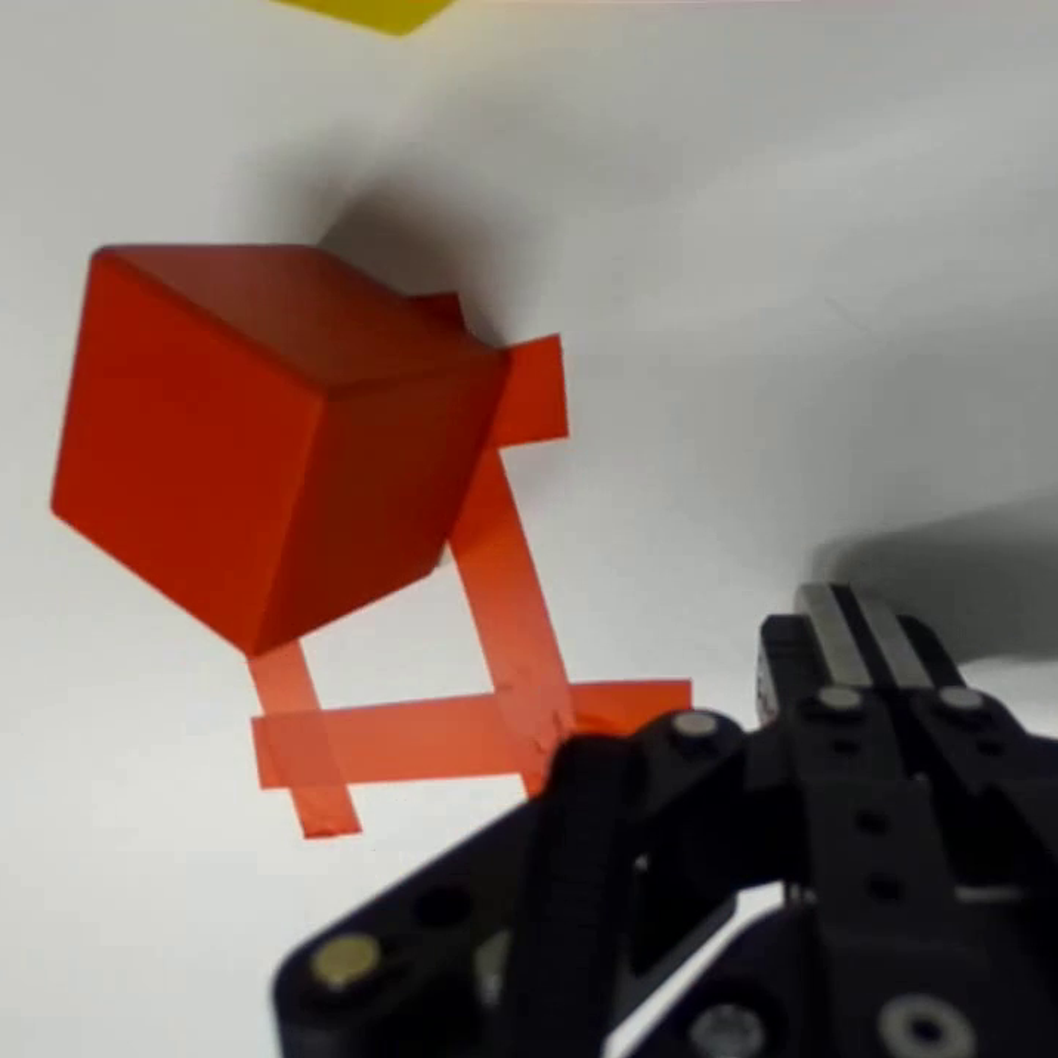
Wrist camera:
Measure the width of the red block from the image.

~0.068 metres

